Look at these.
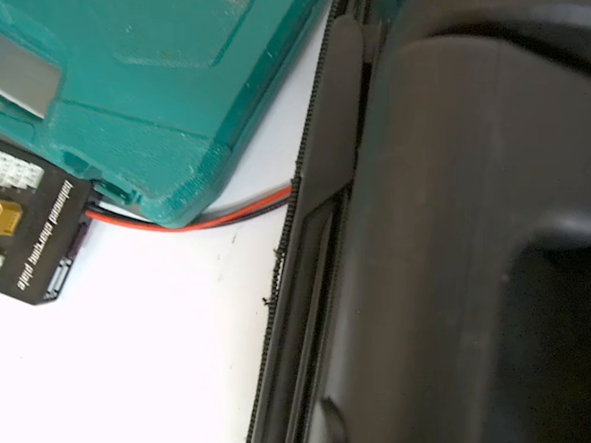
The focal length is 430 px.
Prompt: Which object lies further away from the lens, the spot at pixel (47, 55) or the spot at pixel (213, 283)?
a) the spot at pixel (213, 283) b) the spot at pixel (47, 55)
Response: a

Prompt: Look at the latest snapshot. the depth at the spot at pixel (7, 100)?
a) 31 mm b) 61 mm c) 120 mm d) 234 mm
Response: d

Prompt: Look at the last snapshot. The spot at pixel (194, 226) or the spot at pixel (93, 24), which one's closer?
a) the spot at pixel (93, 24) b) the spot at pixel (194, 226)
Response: a

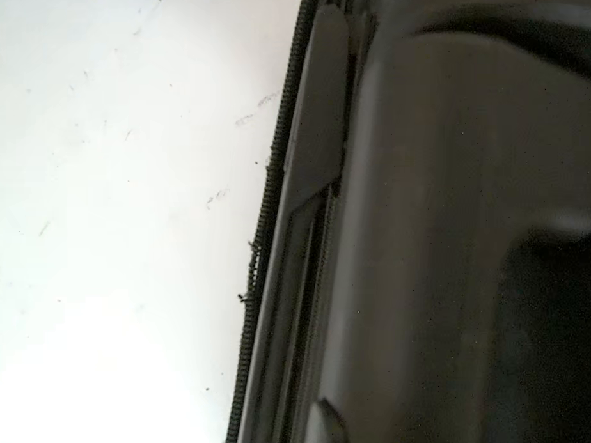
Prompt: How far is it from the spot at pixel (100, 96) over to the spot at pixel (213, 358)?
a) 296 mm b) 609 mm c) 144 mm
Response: c

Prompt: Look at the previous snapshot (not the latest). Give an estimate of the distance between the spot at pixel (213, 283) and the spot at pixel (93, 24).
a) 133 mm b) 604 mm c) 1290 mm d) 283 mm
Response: a

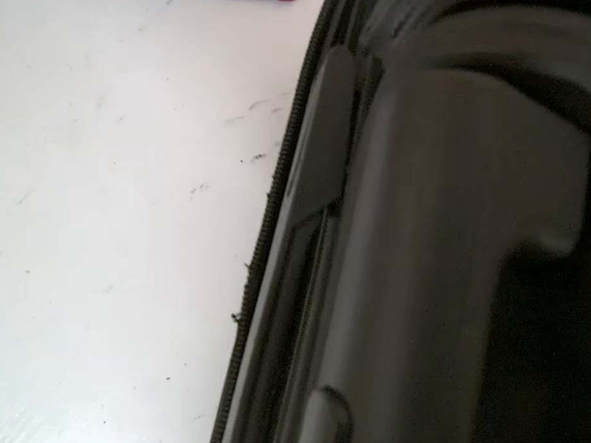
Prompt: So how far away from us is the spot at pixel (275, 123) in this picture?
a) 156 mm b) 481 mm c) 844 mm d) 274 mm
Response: d

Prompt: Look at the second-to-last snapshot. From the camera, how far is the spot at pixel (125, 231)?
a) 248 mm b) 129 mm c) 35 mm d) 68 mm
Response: a

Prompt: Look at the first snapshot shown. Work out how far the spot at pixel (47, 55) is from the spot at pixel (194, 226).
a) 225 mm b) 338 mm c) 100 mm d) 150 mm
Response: c

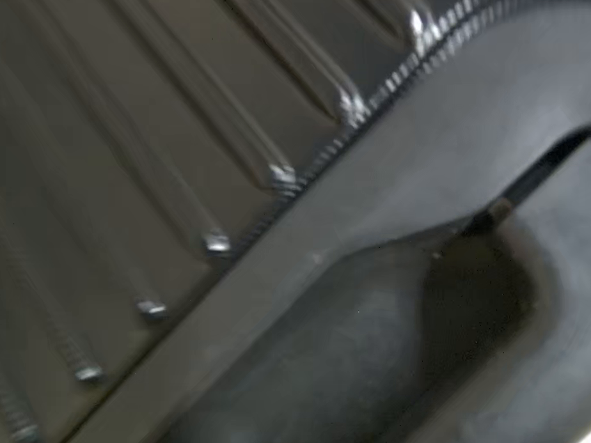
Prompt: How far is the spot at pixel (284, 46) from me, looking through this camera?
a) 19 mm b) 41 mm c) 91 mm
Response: c

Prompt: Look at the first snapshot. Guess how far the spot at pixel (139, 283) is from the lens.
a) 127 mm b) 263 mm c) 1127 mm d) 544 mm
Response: b

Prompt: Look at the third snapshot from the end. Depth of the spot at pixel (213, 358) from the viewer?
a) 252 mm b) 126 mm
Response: a

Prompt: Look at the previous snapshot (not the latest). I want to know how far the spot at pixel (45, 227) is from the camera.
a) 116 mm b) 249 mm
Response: b

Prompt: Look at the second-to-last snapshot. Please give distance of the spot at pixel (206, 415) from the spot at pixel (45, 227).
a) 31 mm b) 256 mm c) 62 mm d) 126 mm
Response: d

